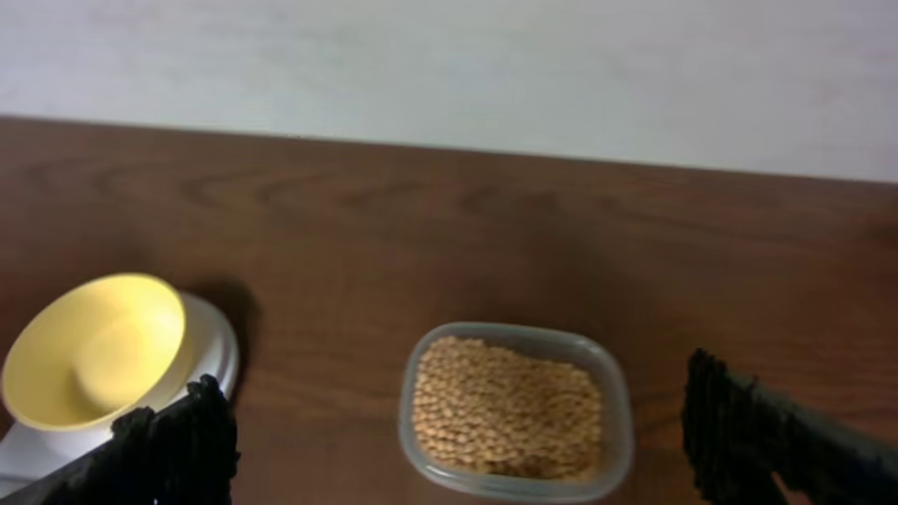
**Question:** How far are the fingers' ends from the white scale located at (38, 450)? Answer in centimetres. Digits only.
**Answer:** 40.8

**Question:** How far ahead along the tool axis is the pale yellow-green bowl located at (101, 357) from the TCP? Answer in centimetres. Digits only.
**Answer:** 22.2

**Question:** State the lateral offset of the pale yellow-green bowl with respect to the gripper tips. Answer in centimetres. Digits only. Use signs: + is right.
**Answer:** -27.9

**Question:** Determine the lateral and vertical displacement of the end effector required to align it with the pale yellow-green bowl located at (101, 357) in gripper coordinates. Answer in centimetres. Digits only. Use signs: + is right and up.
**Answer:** -27.9, -15.9

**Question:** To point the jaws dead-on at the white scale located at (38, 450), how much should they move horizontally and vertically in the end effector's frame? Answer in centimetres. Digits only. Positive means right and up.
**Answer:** -30.7, -20.8

